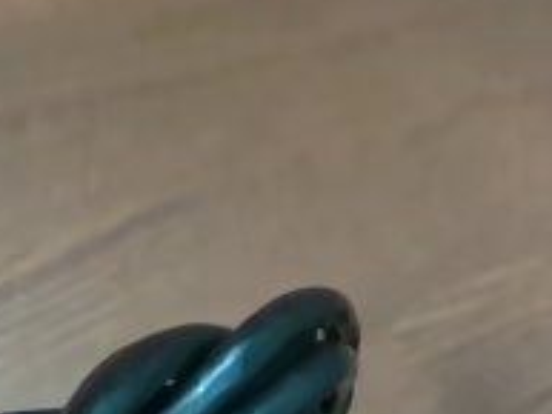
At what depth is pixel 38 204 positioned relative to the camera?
1.682 ft

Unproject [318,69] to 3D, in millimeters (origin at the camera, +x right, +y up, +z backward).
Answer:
(24, 91, -666)

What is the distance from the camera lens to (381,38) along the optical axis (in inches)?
27.97

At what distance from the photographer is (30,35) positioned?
1.975 ft

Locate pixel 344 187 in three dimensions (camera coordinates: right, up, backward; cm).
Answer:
(3.8, 1.1, -60.0)

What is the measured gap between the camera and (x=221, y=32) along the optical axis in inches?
26.04

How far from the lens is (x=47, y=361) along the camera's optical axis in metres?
0.45

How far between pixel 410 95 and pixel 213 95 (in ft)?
0.46

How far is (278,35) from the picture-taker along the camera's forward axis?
677 mm

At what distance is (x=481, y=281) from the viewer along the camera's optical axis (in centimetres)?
58.2

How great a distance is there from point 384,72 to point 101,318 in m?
0.30

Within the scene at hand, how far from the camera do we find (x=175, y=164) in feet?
1.86

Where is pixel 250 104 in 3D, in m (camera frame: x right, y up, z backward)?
(-0.020, 0.065, -0.623)

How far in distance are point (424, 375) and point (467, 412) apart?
0.092ft

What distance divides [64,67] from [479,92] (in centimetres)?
28.6

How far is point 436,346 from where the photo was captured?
21.20 inches
